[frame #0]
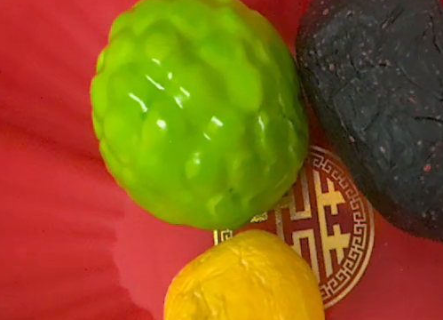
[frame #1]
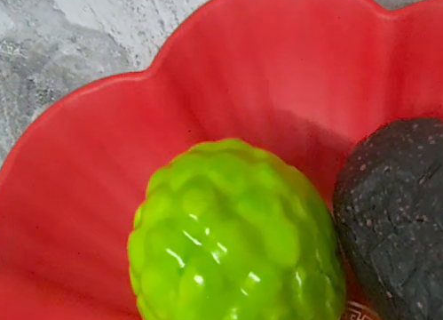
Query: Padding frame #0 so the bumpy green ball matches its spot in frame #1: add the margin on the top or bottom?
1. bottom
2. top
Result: 2
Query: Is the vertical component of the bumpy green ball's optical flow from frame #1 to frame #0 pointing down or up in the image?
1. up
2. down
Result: 1
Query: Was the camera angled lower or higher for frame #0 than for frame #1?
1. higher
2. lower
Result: 2
